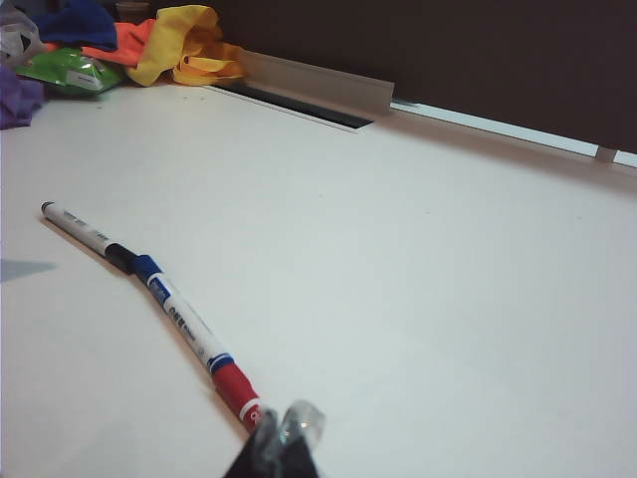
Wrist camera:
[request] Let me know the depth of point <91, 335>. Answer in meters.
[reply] around 0.305 m
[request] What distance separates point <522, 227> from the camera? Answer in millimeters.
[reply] around 459 mm
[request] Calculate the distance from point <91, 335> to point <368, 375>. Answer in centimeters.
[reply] around 18.7 cm
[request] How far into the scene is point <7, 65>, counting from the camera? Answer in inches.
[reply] around 27.5 in
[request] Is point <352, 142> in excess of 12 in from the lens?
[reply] yes
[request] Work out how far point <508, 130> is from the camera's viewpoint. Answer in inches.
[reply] around 28.3 in
